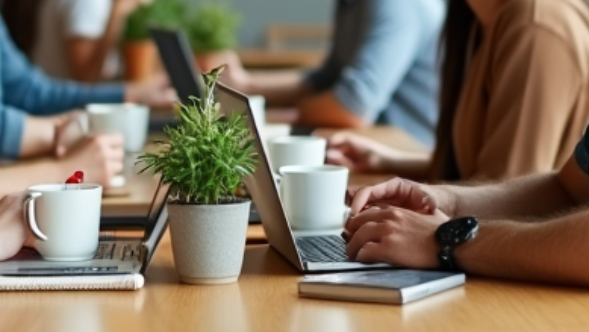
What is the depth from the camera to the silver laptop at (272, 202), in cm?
207.8
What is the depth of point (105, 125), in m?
3.260
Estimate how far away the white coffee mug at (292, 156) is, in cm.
272.1
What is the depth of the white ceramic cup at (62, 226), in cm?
204.7
